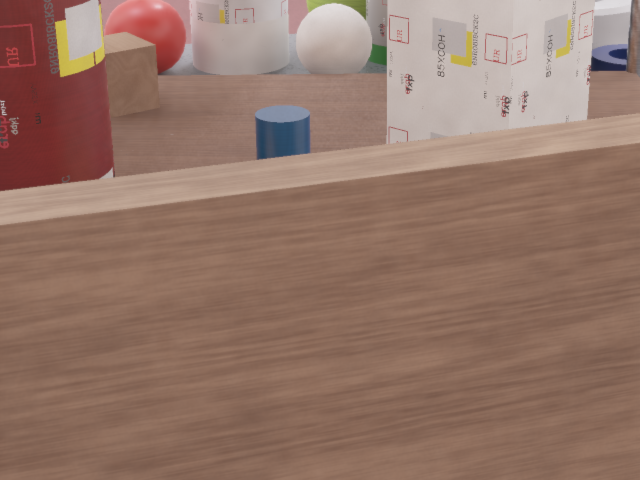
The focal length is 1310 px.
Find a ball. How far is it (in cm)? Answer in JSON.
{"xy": [333, 40], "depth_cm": 94.0}
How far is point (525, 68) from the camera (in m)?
0.602
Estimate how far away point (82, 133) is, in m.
0.648
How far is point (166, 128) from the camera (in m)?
0.826
